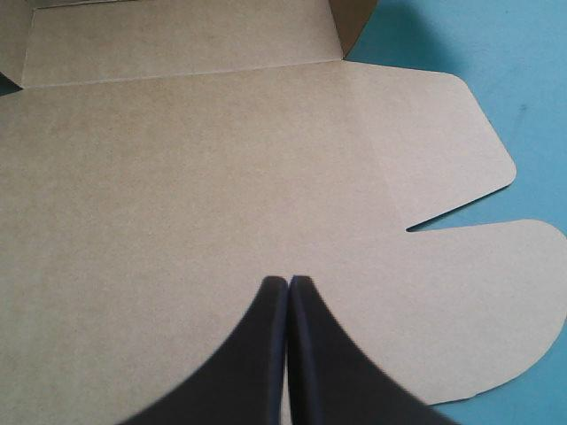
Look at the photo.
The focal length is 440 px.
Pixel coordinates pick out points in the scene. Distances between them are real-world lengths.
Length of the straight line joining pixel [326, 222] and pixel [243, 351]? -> Approx. 207 millimetres
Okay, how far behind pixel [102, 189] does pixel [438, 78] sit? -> Approx. 77 millimetres
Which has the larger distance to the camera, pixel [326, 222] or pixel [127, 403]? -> Pixel [326, 222]
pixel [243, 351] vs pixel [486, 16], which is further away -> Pixel [486, 16]
